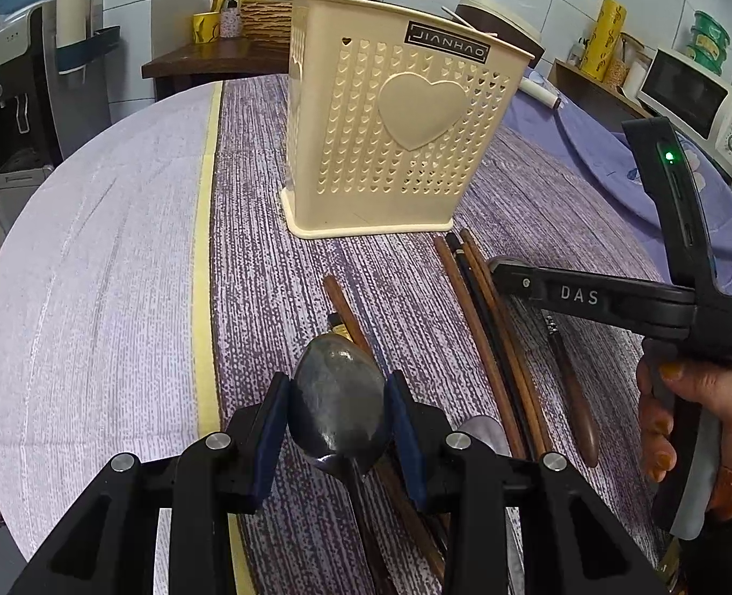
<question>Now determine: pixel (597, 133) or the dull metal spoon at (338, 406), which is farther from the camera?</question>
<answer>Pixel (597, 133).</answer>
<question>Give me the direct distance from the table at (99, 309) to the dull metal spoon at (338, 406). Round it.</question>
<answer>6 inches.</answer>
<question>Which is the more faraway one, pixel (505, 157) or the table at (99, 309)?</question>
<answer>Pixel (505, 157).</answer>
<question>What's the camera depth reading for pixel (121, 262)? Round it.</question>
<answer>7 inches.</answer>
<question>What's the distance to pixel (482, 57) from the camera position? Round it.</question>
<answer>6 inches.</answer>
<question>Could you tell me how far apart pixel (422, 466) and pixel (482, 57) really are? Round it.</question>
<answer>8 inches.</answer>
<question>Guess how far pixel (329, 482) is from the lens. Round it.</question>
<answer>5 inches.</answer>
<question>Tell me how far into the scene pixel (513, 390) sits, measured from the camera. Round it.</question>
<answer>7 inches.</answer>
